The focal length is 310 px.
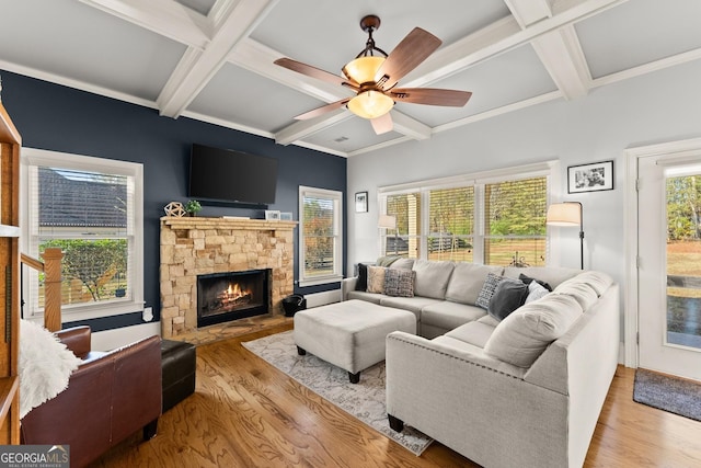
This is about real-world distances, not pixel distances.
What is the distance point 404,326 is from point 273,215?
8.56ft

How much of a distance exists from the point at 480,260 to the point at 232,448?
339 centimetres

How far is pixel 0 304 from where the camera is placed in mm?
755

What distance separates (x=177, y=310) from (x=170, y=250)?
2.38 feet

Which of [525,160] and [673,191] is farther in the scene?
[525,160]

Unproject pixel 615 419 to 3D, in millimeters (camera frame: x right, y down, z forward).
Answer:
(1818, 1273, 2137)

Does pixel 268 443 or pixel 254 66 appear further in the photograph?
pixel 254 66

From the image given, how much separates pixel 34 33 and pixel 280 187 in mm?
2946

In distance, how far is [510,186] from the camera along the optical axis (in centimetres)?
381

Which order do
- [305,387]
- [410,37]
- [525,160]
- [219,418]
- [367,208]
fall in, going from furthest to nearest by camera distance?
1. [367,208]
2. [525,160]
3. [305,387]
4. [219,418]
5. [410,37]

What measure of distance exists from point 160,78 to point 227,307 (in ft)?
9.31

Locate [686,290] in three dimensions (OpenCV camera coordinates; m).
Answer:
(2.96, 0.50, 2.74)

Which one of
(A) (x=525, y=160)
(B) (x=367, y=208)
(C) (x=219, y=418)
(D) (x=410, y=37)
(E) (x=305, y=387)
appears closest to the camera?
(D) (x=410, y=37)

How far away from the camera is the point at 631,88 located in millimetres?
2938

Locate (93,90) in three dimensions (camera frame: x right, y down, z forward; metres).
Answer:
(-2.67, -1.49, 3.23)

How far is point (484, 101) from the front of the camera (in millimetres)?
3582

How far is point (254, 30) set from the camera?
2.35 m

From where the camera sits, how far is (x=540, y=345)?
57.7 inches

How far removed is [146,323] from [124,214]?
1278 mm

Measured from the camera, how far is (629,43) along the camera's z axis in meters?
2.51

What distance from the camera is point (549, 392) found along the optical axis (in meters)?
1.37

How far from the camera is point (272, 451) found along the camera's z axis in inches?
72.9

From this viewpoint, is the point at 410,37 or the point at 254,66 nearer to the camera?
the point at 410,37
